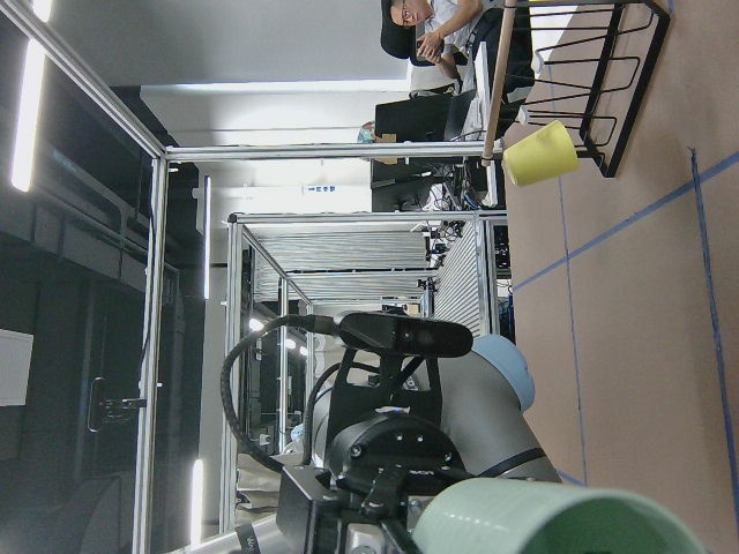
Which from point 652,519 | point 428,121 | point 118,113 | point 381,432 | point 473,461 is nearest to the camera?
point 652,519

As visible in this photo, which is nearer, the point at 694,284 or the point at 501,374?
the point at 501,374

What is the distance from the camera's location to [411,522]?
0.714 feet

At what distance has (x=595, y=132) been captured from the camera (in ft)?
2.75

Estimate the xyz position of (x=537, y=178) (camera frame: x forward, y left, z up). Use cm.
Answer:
(74.8, -23.3, 13.6)

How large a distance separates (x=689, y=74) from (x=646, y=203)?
16.7 cm

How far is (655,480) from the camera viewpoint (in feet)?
2.26

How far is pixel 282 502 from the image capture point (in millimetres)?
269

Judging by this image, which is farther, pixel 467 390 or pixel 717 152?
pixel 717 152

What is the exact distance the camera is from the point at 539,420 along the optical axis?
3.871 ft

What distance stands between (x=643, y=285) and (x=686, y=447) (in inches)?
8.13

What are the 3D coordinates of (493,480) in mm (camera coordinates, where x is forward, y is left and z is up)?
(191, -44, -74)

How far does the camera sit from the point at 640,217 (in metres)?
0.71

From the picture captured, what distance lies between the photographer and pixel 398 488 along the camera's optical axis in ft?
0.78

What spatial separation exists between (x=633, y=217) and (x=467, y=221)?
1486 mm

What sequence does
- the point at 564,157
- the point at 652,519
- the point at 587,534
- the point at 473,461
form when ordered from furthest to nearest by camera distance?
the point at 564,157, the point at 473,461, the point at 587,534, the point at 652,519

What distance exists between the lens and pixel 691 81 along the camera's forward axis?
1.920 ft

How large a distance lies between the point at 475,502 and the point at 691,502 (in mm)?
574

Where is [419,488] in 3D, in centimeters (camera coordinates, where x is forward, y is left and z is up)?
(24.8, -2.3, -9.9)

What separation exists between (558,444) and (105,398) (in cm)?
99.3

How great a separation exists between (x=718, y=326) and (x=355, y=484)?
1.556 feet

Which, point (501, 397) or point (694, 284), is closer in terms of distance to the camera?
point (501, 397)

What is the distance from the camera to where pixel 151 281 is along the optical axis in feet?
4.32
